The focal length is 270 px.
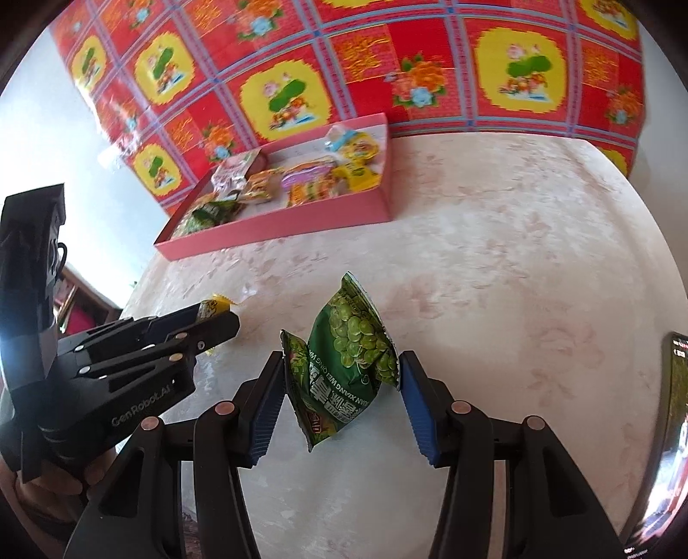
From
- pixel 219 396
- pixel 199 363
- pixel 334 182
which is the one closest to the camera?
pixel 219 396

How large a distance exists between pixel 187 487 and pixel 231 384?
0.288 feet

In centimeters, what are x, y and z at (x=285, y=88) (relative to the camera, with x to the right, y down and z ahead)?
(-7.2, -24.2, 24.8)

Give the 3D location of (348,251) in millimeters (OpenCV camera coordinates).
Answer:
(3, -26, 189)

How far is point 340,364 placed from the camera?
105mm

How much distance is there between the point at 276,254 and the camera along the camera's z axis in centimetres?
21.4

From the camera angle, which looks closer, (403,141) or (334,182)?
(334,182)

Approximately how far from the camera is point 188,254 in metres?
0.264

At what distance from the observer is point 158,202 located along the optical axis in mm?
431

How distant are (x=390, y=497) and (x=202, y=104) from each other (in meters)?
0.452

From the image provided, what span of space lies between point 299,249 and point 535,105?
12.58 inches

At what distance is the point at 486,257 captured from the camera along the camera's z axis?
0.149 meters

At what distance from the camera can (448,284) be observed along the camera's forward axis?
0.148 metres

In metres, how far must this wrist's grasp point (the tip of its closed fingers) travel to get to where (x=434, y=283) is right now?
0.069

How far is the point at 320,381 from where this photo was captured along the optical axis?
0.102m

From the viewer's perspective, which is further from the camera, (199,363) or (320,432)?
(199,363)

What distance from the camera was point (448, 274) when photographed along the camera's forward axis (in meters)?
0.152

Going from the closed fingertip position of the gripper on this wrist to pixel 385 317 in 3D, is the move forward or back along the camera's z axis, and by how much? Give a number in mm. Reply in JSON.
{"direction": "forward", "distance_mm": 20}

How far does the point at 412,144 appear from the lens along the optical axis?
26.0cm

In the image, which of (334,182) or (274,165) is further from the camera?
(274,165)

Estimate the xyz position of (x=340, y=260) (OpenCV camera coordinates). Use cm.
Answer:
(-0.3, -1.9, 18.6)

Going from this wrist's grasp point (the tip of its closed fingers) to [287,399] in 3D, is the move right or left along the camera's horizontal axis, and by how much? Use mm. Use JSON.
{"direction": "left", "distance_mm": 33}

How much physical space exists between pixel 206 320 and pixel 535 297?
0.196 meters

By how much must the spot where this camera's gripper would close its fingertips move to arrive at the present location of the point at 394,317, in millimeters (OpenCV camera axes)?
(27, -19, 18)

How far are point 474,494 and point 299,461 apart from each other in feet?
0.329

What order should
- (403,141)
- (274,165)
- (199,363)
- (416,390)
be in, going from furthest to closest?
(274,165) → (403,141) → (199,363) → (416,390)

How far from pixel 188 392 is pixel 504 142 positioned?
0.340 meters
